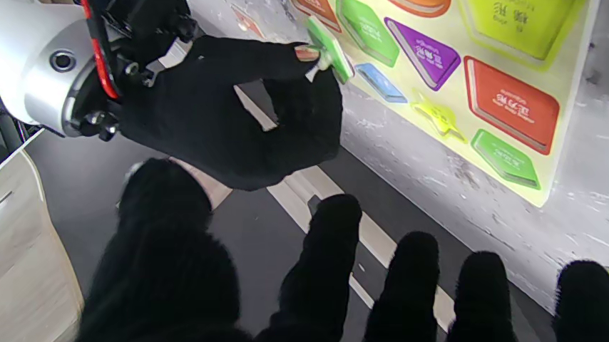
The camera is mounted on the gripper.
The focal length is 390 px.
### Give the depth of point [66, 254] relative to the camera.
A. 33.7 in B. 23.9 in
A

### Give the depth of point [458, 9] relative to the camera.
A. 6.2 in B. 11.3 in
A

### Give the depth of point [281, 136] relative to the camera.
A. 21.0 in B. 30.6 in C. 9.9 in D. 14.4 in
C

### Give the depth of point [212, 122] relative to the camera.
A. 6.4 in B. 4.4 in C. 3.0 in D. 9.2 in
D

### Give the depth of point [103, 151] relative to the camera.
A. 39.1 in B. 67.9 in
A

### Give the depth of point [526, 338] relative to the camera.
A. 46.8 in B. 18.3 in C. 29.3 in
B

